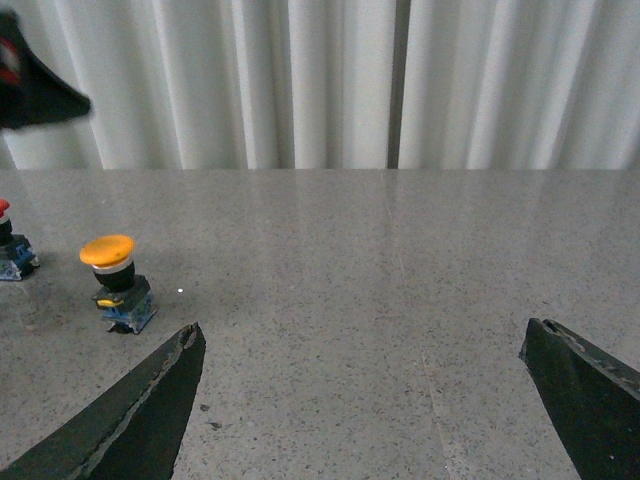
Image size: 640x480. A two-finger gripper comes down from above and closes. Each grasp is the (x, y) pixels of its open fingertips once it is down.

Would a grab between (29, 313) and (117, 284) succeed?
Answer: No

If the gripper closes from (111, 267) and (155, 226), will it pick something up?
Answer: No

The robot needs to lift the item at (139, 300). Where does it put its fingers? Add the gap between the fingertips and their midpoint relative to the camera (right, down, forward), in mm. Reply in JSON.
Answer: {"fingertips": [[76, 291], [155, 268]], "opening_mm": 60, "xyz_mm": [-164, 28, 320]}

